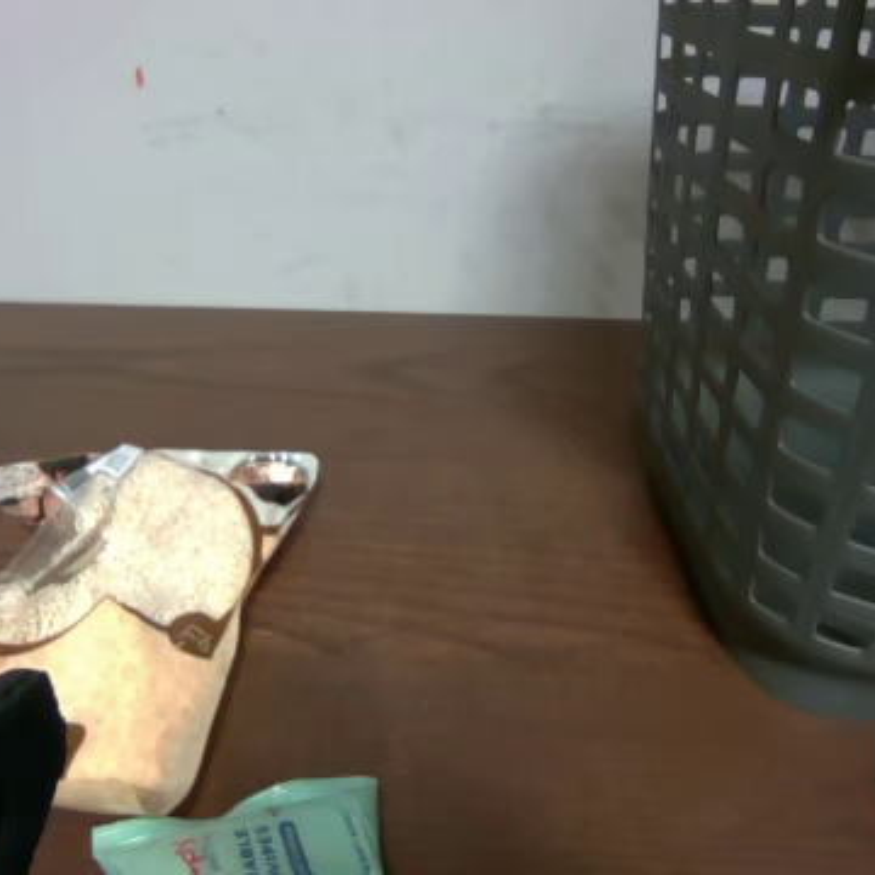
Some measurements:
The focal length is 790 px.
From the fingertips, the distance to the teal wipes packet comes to 15.7 cm.
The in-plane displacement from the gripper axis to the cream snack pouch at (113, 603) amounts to 12.7 cm left and 12.4 cm down.
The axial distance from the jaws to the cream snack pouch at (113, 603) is 18.1 cm.
